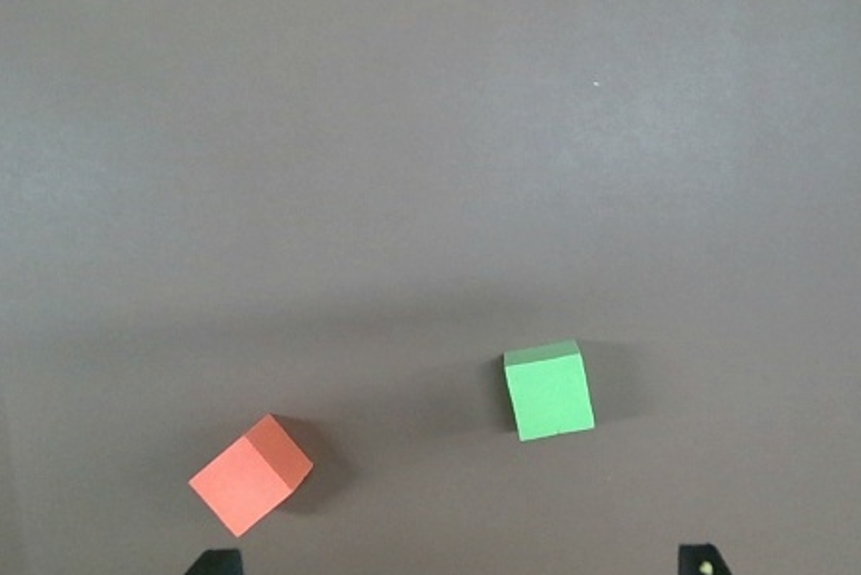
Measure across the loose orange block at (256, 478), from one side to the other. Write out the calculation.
True size ≈ 6.0 cm
Edge pixels: (230, 447), (279, 506)
Apparent size = √((279 - 230)² + (506 - 447)²) = 77 px
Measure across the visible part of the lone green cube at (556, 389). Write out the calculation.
True size ≈ 5.9 cm
Edge pixels: (510, 398), (587, 384)
Apparent size = √((587 - 510)² + (398 - 384)²) = 78 px
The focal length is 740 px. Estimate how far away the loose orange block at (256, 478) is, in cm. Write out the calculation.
Depth = focal length × true size / apparent size = 740 × 6.0 / 77 = 57.7 cm
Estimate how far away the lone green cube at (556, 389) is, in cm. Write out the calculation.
Depth = focal length × true size / apparent size = 740 × 5.9 / 78 = 56.0 cm
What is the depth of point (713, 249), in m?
0.605
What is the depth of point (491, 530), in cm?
63.8
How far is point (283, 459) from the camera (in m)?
0.598
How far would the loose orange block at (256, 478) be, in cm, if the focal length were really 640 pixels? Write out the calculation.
Depth = focal length × true size / apparent size = 640 × 6.0 / 77 = 49.9 cm
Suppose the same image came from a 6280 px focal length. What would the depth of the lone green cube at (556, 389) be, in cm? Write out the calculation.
Depth = focal length × true size / apparent size = 6280 × 5.9 / 78 = 475.0 cm
